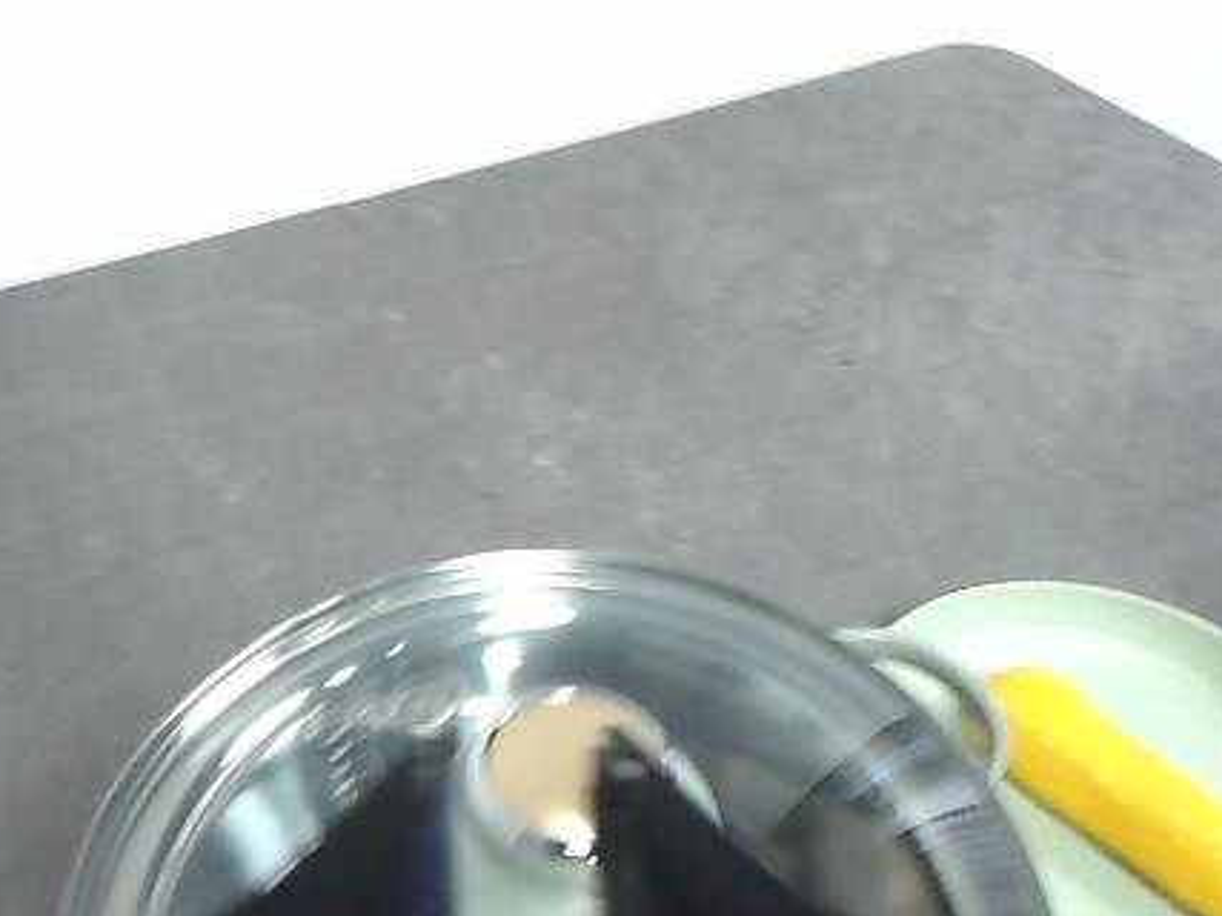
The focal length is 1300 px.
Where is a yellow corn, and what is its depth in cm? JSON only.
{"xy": [1106, 780], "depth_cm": 48.3}
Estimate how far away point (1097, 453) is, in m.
0.66
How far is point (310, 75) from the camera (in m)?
0.78
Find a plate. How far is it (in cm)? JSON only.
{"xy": [1220, 705], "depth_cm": 53.5}
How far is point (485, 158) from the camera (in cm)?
87.5
